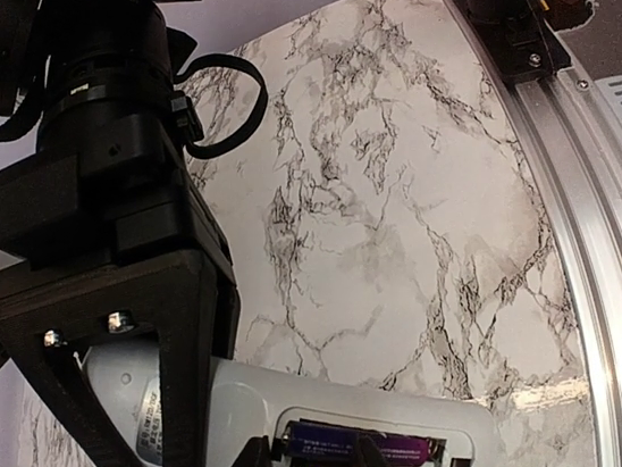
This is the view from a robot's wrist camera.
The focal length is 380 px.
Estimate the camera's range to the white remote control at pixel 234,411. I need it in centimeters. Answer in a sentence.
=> The distance between the lens and the white remote control at pixel 234,411 is 9.9 centimeters.
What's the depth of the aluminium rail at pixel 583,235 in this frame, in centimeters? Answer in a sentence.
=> Along the camera's viewing axis, the aluminium rail at pixel 583,235 is 21.1 centimeters out.
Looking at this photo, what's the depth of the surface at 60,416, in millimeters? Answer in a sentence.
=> The range from the camera to the surface at 60,416 is 82 millimeters.
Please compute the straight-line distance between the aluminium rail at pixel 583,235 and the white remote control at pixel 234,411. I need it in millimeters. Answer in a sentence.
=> The Euclidean distance from the aluminium rail at pixel 583,235 to the white remote control at pixel 234,411 measures 238 millimeters.
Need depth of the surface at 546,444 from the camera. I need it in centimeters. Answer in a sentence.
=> From the lens, the surface at 546,444 is about 17.1 centimeters away.
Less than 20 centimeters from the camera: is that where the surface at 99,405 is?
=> yes
